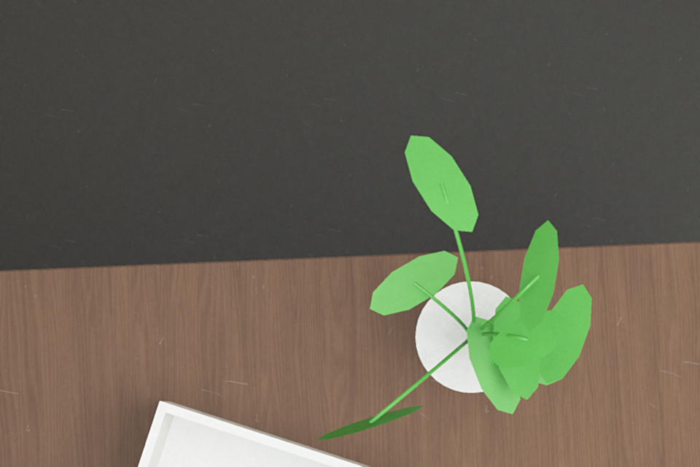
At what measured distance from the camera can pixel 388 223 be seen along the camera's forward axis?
3.013 m

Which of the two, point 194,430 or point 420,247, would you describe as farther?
point 420,247

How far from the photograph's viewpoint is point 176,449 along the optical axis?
2267 mm

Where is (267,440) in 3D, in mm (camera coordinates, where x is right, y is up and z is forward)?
(-88, -221, 2151)

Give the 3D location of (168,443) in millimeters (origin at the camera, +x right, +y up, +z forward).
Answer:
(-205, -236, 2268)

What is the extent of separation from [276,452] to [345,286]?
0.202m

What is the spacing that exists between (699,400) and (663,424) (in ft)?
0.161

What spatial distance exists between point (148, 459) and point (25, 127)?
100.3cm

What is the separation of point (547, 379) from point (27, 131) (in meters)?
1.225

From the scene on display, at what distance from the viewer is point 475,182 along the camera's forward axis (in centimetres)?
301.8

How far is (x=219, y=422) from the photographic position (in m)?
2.153

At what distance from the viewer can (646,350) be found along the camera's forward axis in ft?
7.472

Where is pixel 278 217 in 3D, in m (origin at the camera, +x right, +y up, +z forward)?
(-0.106, 0.023, 3.015)

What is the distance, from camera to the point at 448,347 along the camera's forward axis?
2171 millimetres

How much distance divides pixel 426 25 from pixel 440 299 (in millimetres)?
946

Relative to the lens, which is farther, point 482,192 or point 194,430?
point 482,192

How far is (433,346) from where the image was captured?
2.171 meters

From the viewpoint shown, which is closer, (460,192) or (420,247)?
(460,192)

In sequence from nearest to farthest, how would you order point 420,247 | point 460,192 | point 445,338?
point 460,192, point 445,338, point 420,247

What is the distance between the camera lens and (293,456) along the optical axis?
226.6 centimetres

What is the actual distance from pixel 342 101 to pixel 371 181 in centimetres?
12.8

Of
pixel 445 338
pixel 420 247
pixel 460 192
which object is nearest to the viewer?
pixel 460 192

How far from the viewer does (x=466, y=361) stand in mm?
2170
